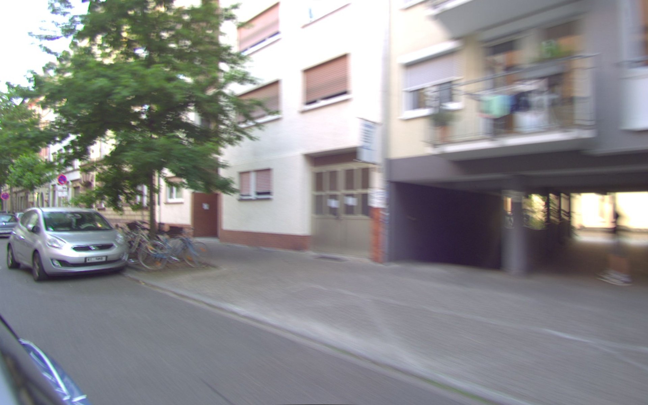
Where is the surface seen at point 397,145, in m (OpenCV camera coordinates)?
(2.02, -1.40, 8.64)

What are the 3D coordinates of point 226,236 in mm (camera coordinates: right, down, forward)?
(-3773, 1384, 13736)

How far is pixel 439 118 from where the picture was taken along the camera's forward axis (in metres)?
6.58

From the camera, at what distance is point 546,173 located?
7.31m

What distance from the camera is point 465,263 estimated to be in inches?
508

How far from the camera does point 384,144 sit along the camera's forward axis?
8704mm

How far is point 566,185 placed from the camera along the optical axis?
34.4 ft

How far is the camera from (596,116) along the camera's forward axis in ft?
17.0

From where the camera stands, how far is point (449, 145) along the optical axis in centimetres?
651

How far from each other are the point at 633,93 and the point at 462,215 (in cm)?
765

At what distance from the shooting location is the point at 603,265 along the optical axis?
8244mm

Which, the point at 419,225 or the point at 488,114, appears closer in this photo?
the point at 488,114

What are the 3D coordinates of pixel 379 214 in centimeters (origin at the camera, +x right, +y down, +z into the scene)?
(161, 34, 889)

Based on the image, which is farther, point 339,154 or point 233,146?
point 233,146

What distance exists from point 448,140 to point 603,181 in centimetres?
614

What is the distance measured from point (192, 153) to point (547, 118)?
7.15 meters

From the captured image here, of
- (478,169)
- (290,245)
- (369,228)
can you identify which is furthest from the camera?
(290,245)

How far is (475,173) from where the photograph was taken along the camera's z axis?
289 inches

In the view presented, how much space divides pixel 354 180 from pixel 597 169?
5539mm

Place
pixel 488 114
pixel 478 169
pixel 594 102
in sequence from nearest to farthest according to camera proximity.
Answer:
pixel 594 102
pixel 488 114
pixel 478 169

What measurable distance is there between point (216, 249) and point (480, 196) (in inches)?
433

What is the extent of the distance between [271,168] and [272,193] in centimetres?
89

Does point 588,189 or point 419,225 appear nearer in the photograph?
point 419,225
